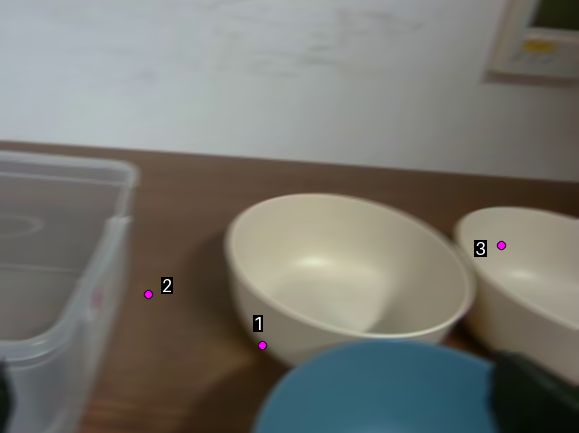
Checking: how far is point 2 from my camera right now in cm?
36.1 centimeters.
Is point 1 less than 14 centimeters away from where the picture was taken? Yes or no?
No.
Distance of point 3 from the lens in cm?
43.9 centimeters.
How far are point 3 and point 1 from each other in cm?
24.7 centimeters.
